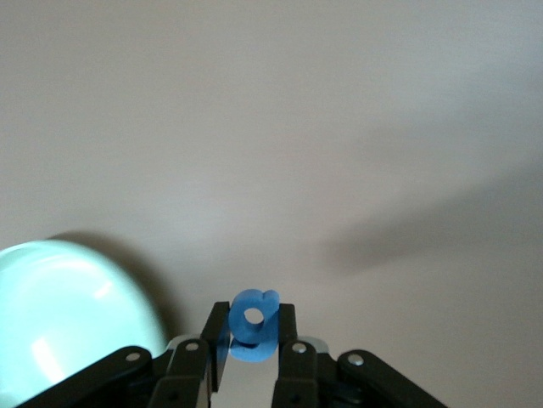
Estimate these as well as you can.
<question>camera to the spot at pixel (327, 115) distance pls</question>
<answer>About 23.7 cm.</answer>
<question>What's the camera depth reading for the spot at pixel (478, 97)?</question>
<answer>About 21.7 cm.</answer>
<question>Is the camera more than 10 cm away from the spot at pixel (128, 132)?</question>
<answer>Yes.</answer>
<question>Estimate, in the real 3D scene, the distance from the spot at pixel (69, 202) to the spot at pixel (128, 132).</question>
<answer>About 8.4 cm.</answer>
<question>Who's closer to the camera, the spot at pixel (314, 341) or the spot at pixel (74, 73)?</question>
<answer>The spot at pixel (314, 341).</answer>
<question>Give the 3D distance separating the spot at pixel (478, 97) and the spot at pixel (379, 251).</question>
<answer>About 12.3 cm.</answer>
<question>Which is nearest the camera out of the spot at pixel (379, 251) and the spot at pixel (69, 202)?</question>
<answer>The spot at pixel (379, 251).</answer>
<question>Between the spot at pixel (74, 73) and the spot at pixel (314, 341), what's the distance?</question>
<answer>About 28.2 cm.</answer>
